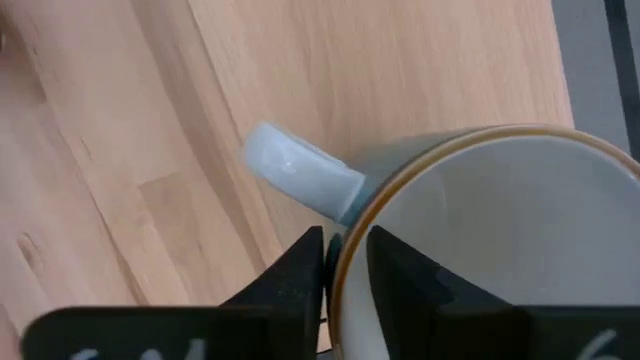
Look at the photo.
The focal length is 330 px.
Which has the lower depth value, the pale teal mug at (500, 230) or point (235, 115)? the pale teal mug at (500, 230)
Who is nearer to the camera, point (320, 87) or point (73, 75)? point (320, 87)
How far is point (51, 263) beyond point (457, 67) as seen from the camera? approx. 0.149 meters
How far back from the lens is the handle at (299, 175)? approx. 0.093 meters
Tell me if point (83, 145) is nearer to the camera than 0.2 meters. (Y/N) N
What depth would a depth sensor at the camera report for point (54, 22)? approx. 0.302 meters
